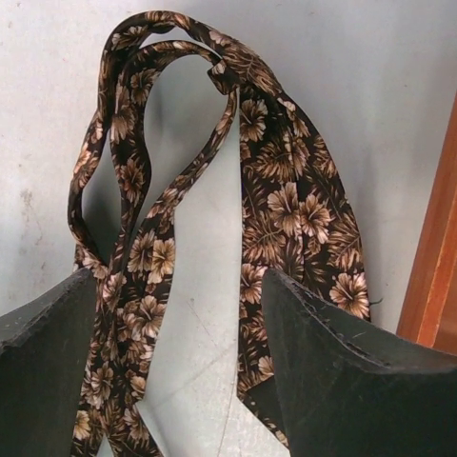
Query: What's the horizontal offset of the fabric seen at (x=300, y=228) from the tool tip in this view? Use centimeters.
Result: Roughly 6.8 centimeters to the right for the fabric seen at (x=300, y=228).
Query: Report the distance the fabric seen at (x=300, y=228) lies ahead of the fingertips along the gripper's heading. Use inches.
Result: Estimated 2.5 inches.
